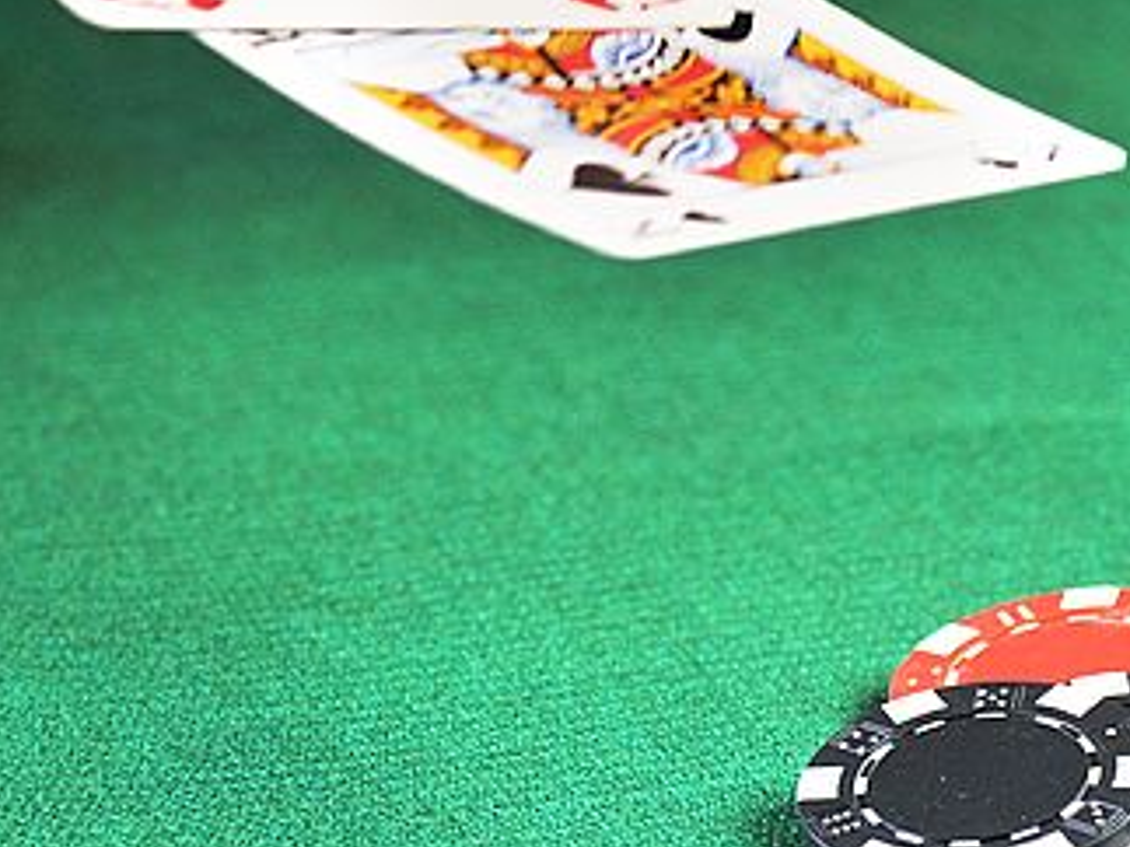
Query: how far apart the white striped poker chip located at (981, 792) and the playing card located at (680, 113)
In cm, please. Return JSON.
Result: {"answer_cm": 7.4}
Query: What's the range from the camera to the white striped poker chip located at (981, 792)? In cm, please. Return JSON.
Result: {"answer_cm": 61.0}
